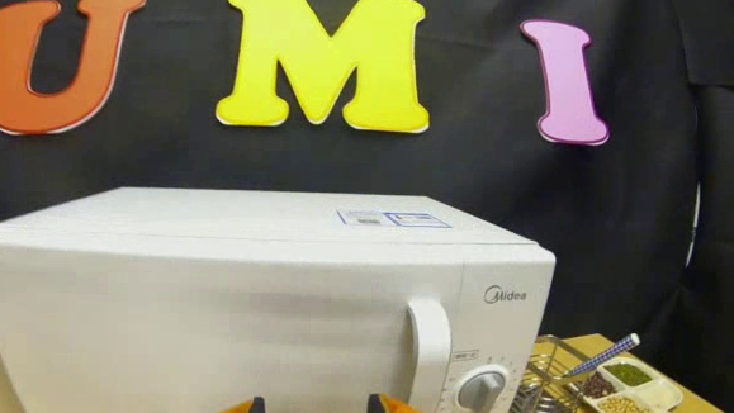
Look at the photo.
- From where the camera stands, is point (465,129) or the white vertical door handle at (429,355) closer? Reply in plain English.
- The white vertical door handle at (429,355) is closest.
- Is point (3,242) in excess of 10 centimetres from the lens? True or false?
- true
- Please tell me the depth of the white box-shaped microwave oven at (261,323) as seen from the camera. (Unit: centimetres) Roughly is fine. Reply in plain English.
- Somewhere near 22 centimetres.
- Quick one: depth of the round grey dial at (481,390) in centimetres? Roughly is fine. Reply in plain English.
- I'd say 25 centimetres.
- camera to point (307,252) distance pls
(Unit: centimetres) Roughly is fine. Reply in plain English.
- Somewhere near 22 centimetres.
